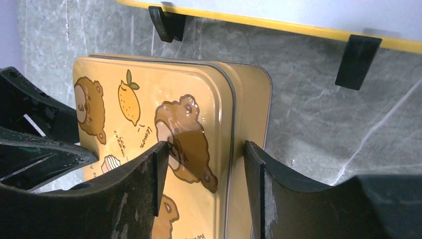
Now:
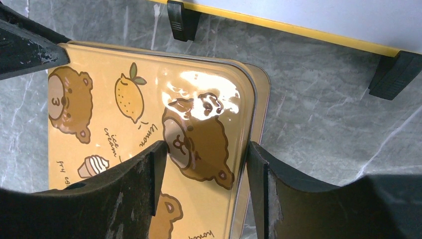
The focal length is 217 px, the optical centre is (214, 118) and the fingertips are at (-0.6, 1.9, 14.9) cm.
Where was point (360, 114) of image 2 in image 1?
[338, 108]
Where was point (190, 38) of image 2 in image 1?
[177, 39]
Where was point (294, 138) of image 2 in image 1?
[274, 133]
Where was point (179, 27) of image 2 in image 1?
[162, 30]
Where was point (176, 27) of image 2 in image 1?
[161, 30]
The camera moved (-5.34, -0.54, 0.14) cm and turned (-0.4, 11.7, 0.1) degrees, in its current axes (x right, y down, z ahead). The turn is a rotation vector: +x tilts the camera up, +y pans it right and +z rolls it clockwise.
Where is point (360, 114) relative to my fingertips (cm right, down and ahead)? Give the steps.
In image 1: (338, 108)
Lens distortion: small
Corrected for the turn = (338, 108) rotated by (0.4, -11.7, -0.1) degrees = (285, 107)
Shift in x = 285 − 360 = -75 px
Pixels from centre = 285 − 214 = 71 px
Depth = (focal length × move right − pixels from centre × move ahead) ÷ shift = (217 × (-5.34) − 71 × 0.14) ÷ (-75) = (-1158.78 − 9.94) ÷ (-75) = -1168.72 ÷ (-75) = 15.6 cm
Right of the camera = (x − centre x) × depth ÷ focal length = (360 − 214) × 15.6 ÷ 217 = 10.5 cm
Down from the camera = (y − centre y) × depth ÷ focal length = (114 − 118) × 15.6 ÷ 217 = -0.3 cm
Offset = (right, down, depth) − fingertips = (10.5, -0.3, 15.6) − (-0.6, 1.9, 14.9) = (11.1, -2.2, 0.7) cm
Between the fingers? no
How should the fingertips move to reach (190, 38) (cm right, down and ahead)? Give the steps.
In image 1: (177, 39)
Lens distortion: small
Corrected for the turn = (177, 39) rotated by (0.4, -11.7, -0.1) degrees = (129, 33)
Shift in x = 129 − 190 = -61 px
Pixels from centre = 129 − 214 = -85 px
Depth = (focal length × move right − pixels from centre × move ahead) ÷ shift = (217 × (-5.34) − (-85) × 0.14) ÷ (-61) = (-1158.78 − (-11.9)) ÷ (-61) = -1146.88 ÷ (-61) = 18.8 cm
Right of the camera = (x − centre x) × depth ÷ focal length = (190 − 214) × 18.8 ÷ 217 = -2.1 cm
Down from the camera = (y − centre y) × depth ÷ focal length = (38 − 118) × 18.8 ÷ 217 = -6.9 cm
Offset = (right, down, depth) − fingertips = (-2.1, -6.9, 18.8) − (-0.6, 1.9, 14.9) = (-1.5, -8.8, 3.9) cm
Between the fingers? no
